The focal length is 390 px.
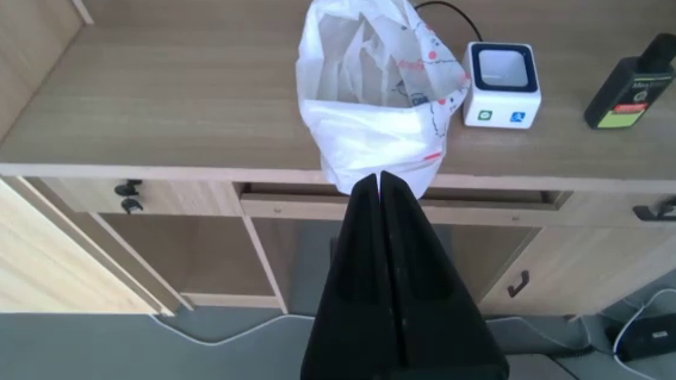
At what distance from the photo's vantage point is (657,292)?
1.121 m

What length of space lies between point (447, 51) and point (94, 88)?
515 millimetres

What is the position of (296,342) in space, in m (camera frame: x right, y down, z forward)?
(-0.111, 0.403, 1.035)

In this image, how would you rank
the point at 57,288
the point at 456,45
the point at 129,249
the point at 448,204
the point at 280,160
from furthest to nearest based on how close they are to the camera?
the point at 57,288 → the point at 129,249 → the point at 456,45 → the point at 448,204 → the point at 280,160

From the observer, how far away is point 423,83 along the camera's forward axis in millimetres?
571

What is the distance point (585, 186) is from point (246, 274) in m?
0.782

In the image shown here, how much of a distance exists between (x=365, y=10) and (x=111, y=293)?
2.609ft

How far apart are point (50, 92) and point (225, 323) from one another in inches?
27.66

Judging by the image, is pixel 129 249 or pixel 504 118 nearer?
pixel 504 118

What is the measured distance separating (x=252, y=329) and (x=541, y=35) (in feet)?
3.073

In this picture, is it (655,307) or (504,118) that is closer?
(504,118)

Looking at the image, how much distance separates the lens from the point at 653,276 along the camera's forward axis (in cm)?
77.4

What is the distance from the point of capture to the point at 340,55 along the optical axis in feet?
2.031

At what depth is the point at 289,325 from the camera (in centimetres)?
105.9

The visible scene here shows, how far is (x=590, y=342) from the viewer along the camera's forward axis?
1023 millimetres

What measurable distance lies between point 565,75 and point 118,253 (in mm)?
860

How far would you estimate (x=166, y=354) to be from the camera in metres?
1.019

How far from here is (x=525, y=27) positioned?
0.697 m

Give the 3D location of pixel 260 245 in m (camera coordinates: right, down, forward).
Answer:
(-0.146, 0.106, 0.744)

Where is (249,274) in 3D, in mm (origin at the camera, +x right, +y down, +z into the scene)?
(-228, 219, 1017)

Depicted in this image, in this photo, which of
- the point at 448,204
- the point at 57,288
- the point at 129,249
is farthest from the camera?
the point at 57,288

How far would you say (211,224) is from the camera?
3.614ft
